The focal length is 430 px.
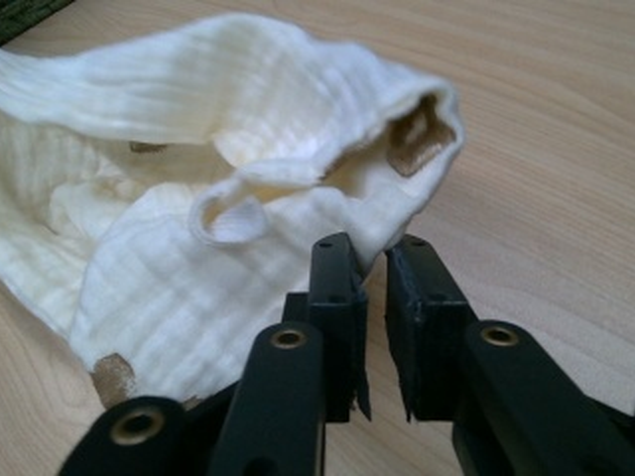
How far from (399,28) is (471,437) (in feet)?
0.799

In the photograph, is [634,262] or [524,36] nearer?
[634,262]

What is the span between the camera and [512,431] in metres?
0.051

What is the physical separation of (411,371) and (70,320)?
0.474 feet

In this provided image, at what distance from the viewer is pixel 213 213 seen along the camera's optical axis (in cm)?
13.8

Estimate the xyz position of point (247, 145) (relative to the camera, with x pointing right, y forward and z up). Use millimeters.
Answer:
(-26, 163, 35)

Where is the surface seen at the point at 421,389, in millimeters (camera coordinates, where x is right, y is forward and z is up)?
(18, 74, -26)

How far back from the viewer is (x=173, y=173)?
188 mm

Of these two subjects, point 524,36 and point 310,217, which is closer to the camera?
point 310,217

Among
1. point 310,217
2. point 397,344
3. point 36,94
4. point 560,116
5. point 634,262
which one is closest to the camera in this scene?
point 397,344

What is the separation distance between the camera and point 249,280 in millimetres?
128

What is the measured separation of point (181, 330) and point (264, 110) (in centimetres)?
8.0

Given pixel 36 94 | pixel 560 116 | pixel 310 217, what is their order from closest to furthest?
pixel 310 217 → pixel 36 94 → pixel 560 116

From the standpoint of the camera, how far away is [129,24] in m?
0.322

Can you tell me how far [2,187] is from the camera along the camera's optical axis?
0.651 feet

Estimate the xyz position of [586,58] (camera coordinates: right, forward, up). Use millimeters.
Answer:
(134, 209, 90)

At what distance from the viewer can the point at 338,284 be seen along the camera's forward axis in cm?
7.9

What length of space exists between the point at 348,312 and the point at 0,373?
0.172m

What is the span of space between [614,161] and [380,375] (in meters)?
0.131

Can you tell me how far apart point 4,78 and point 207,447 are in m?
0.183

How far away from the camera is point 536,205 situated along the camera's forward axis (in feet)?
0.554

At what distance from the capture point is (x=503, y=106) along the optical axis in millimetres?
202

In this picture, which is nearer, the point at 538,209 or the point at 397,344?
the point at 397,344
